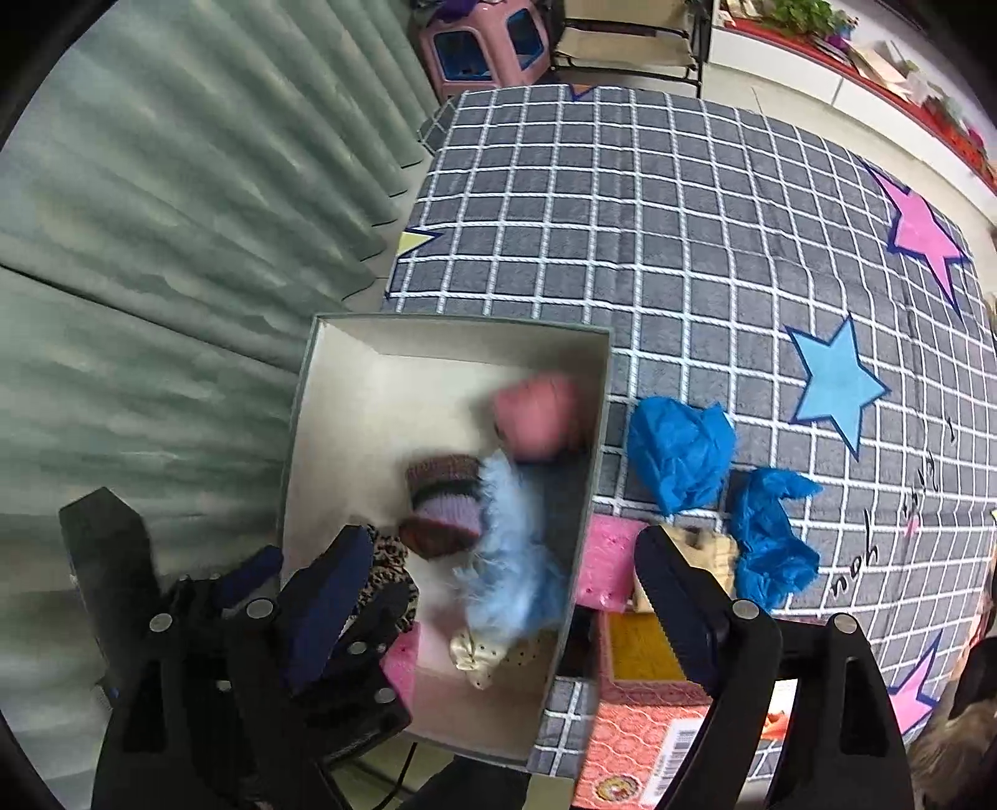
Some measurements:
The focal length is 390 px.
Would the grey checked cover at pixel (728, 240) be cut away before the middle if you cropped the photo bit by bit from its left side?
no
Would the grey checked cover at pixel (728, 240) get closer to the centre if the camera's view shifted right?
yes
